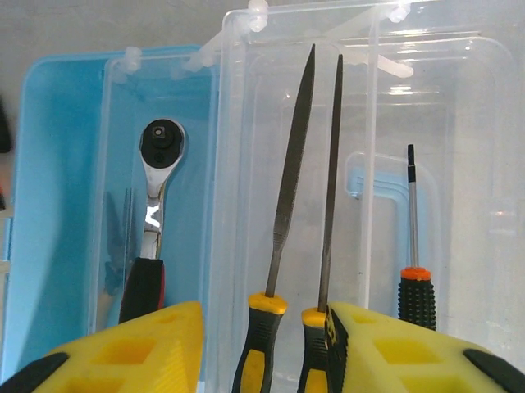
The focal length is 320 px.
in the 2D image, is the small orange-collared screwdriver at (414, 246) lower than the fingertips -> No
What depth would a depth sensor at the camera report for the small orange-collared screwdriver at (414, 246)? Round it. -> 9 inches
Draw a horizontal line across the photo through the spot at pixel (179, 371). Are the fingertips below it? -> No
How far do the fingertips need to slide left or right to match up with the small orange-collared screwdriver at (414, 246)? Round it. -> Right: 4 inches
